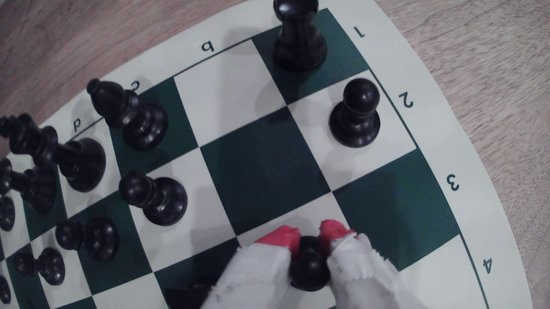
How far away from the viewer does point (x=19, y=264) sit?
[1] 5 cm [2] 10 cm [3] 2 cm
Answer: 2
Give the 3D distance separating point (x=62, y=15) and point (x=270, y=126).
[1] 105 cm [2] 58 cm [3] 32 cm [4] 18 cm
Answer: 4
How much more distant than point (x=270, y=126) is point (x=62, y=15)?
[1] 4 cm [2] 1 cm [3] 2 cm
Answer: 1
Quick one: depth of point (x=401, y=257)?
[1] 12 cm [2] 5 cm [3] 3 cm [4] 25 cm
Answer: 1
Work out how far point (x=124, y=222) is from the camera's viewpoint.
[1] 20 cm [2] 13 cm
Answer: 2
